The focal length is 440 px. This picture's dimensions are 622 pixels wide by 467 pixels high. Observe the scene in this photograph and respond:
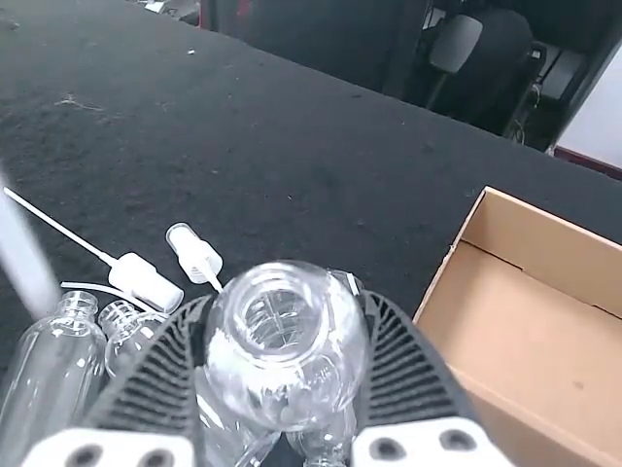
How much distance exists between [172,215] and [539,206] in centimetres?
28.1

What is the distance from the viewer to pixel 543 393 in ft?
0.83

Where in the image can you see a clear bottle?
(283, 332)

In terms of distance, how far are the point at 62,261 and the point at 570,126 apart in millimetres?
1608

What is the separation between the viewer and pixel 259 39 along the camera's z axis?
70.5 centimetres

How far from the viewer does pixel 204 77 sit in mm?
419

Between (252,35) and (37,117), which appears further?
(252,35)

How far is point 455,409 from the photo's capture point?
87 millimetres

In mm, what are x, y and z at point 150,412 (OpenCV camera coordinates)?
(-31, 37, 90)

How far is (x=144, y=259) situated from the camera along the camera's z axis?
11.11 inches

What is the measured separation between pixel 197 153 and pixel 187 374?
10.74 inches

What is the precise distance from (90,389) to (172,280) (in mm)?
85

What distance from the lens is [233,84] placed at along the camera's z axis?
1.369 feet

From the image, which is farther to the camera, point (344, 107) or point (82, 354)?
point (344, 107)

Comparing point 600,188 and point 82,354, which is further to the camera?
point 600,188

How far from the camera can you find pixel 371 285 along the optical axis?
28.8cm

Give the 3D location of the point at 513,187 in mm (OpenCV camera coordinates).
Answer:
(170, -35, 362)

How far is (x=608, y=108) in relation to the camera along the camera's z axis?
1362 mm
